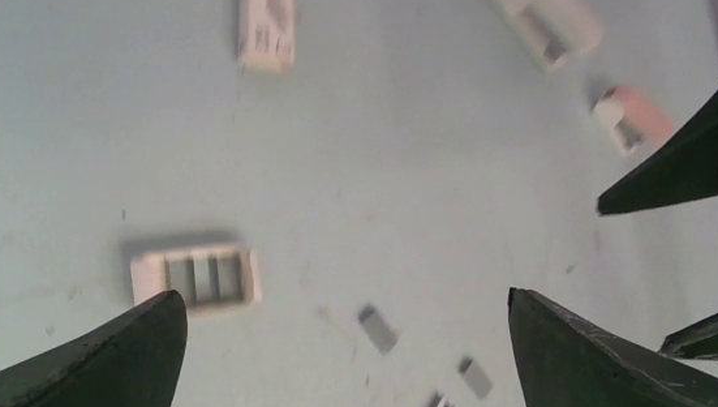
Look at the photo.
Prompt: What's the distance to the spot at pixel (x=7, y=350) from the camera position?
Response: roughly 24.6 cm

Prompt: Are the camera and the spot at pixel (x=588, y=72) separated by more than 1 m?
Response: nope

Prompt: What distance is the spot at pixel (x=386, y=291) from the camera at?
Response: roughly 36.3 cm

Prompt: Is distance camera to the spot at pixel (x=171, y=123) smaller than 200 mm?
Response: nope

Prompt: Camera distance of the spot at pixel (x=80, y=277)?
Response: roughly 26.8 cm

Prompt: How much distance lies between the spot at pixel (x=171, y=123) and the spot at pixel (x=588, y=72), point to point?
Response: roughly 39.5 cm

